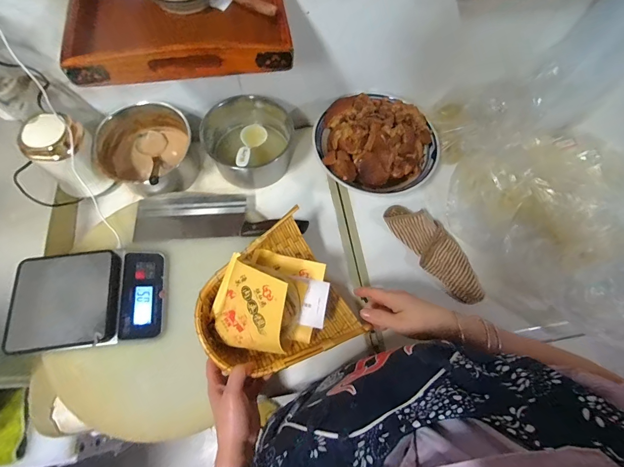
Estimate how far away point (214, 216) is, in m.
0.605
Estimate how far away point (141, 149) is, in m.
0.592
